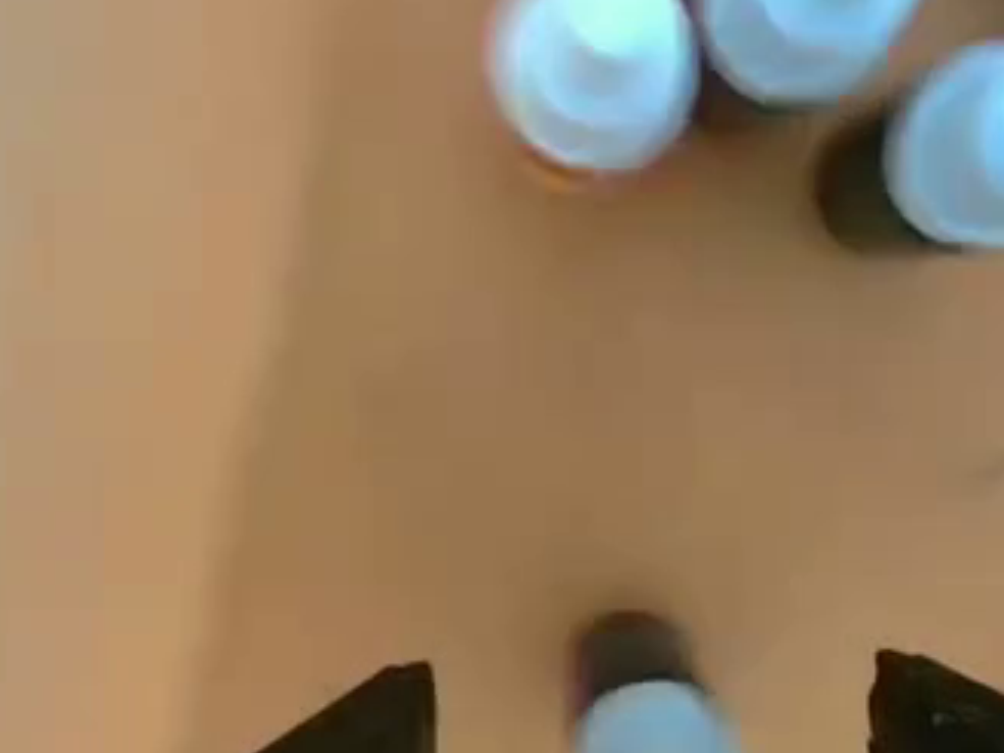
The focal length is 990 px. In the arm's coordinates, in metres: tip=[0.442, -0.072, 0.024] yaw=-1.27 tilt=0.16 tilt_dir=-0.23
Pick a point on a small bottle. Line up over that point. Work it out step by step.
Small bottle: at (990, 157)
Where the gripper would land: (644, 681)
Gap right in the image: about 0.026 m
Gap up in the image: about 0.054 m
Image right, in the arm's axes = (cos(yaw), sin(yaw)) = (cos(-1.27), sin(-1.27)) = (0.296, -0.955)
Image up, in the arm's axes = (-sin(yaw), cos(yaw)) = (0.955, 0.296)
Move = gap right * image right + gap up * image up = 0.026 * (0.296, -0.955) + 0.054 * (0.955, 0.296) = (0.059, -0.009) m
Goal = tip + move = (0.442, -0.072) + (0.059, -0.009) = (0.501, -0.081) m
Distance to move = sqrt(0.059^2 + (-0.009)^2) = 0.060 m
Lined up before moving (within 0.02 m)? 0.060 >= 0.02, so no
